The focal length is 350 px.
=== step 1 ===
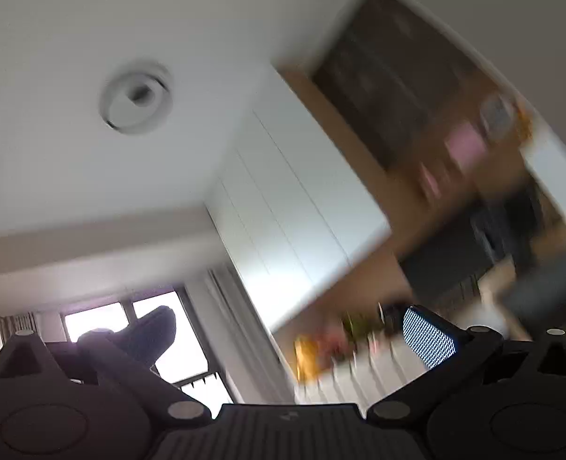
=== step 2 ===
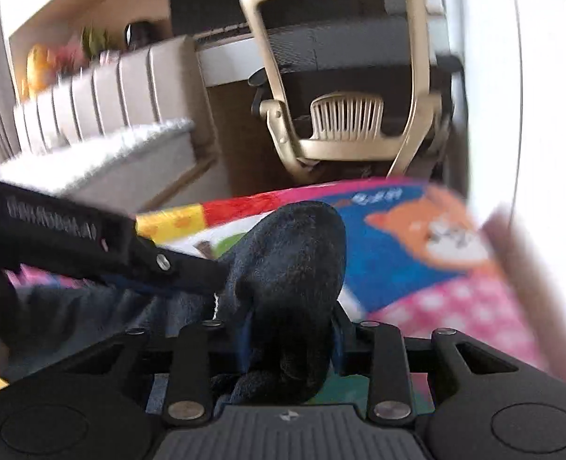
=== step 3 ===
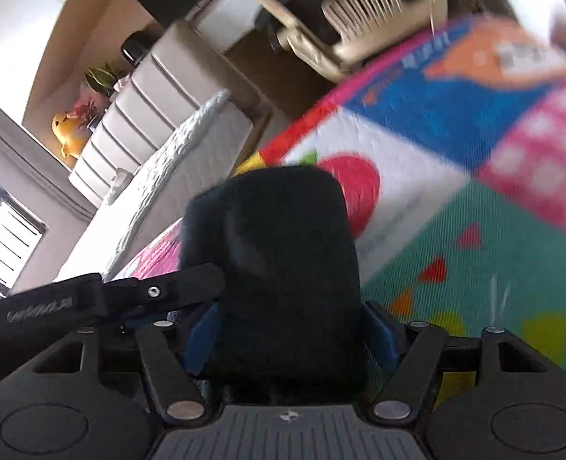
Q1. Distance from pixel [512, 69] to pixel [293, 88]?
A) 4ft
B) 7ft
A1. A

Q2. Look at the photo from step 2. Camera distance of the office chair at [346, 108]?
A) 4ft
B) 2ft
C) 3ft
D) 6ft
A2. C

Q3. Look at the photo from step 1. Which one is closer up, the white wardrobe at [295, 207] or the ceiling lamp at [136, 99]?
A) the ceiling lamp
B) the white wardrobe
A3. A

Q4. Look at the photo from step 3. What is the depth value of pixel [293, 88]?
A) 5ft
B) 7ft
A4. A

